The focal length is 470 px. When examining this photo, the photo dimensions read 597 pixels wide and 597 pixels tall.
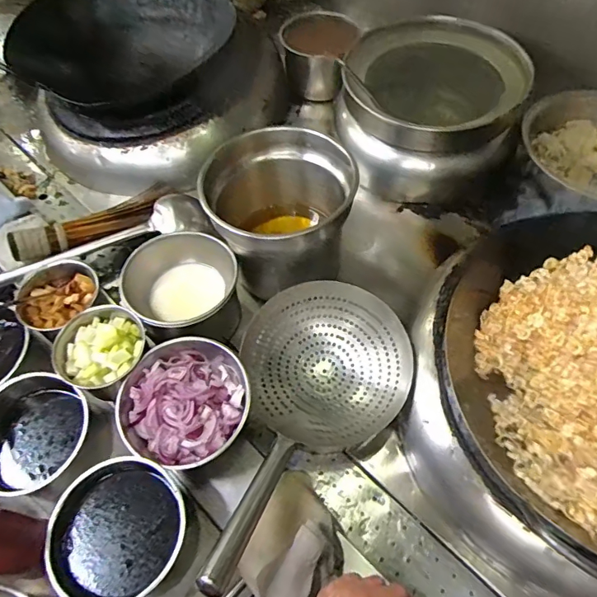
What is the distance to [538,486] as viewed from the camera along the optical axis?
1.623ft

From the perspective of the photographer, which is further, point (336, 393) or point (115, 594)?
point (336, 393)

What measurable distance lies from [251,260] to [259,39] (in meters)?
0.497

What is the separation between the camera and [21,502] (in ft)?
2.062

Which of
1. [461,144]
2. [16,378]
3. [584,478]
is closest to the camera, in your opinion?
[584,478]

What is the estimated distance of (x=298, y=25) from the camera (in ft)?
3.574

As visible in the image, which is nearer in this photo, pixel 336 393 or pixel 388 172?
pixel 336 393

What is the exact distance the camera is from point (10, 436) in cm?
67.0

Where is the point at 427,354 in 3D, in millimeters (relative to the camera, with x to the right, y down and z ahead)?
(181, 78, 667)

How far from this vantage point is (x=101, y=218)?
0.862 meters

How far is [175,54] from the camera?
1.061m

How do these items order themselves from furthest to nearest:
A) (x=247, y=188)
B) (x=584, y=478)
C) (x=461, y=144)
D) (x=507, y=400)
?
1. (x=461, y=144)
2. (x=247, y=188)
3. (x=507, y=400)
4. (x=584, y=478)

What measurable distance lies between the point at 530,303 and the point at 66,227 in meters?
0.755

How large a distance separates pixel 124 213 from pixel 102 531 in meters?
0.543

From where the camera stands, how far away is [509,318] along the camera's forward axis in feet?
2.038

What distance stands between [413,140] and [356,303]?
0.373 metres

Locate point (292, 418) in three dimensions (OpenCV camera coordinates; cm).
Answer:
(-0.9, 16.9, 66.9)

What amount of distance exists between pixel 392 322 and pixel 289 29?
2.521ft

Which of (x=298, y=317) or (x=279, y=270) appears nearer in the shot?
(x=298, y=317)

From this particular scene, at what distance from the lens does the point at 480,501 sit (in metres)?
0.637

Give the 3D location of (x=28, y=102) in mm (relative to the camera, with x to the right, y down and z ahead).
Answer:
(-669, -485, 1176)

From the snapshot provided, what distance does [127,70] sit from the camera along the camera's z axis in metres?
1.031
